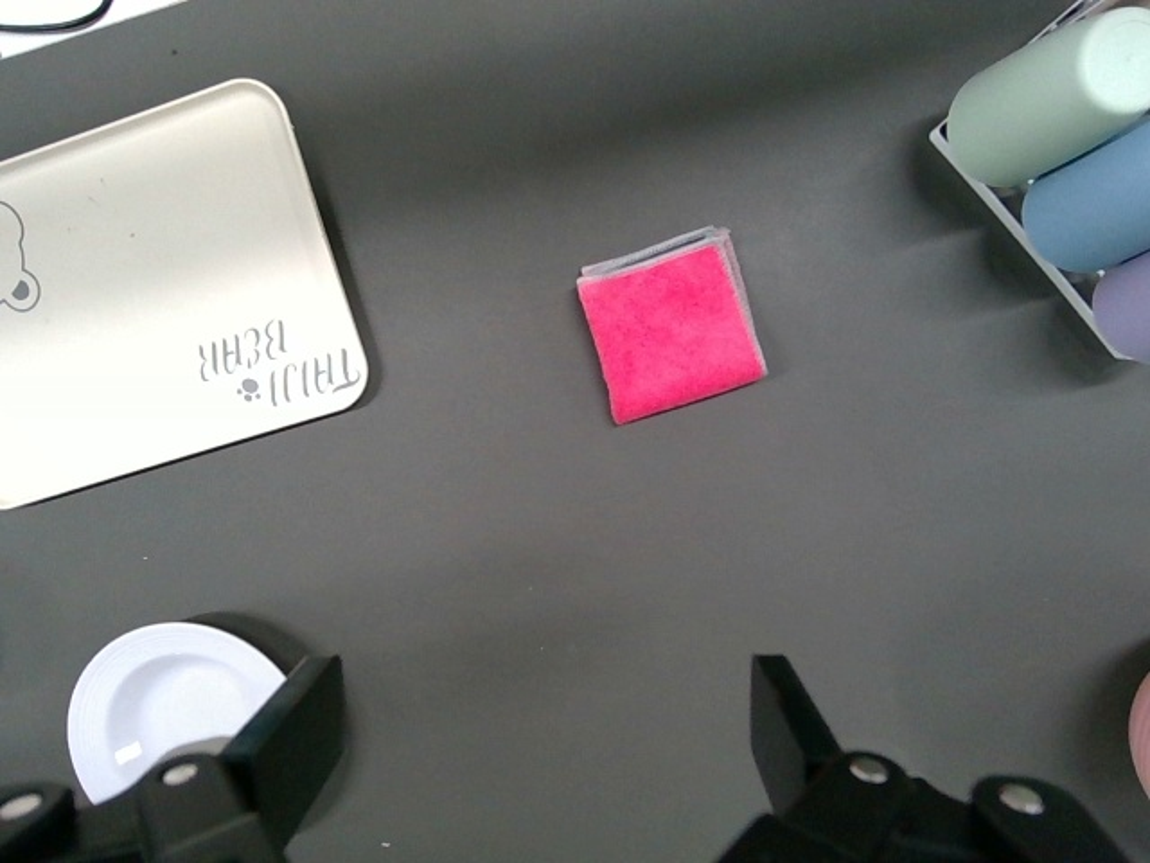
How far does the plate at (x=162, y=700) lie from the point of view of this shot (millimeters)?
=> Estimated at 616 millimeters.
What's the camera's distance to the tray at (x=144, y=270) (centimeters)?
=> 57.0 centimeters, roughly.
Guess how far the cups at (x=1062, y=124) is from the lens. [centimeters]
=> I'd estimate 38.3 centimeters.
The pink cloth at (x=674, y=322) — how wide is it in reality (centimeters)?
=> Around 11.8 centimeters across.
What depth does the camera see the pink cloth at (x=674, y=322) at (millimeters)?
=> Roughly 523 millimeters from the viewpoint.
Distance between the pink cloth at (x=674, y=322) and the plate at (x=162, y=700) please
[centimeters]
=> Straight line: 55.7 centimeters.
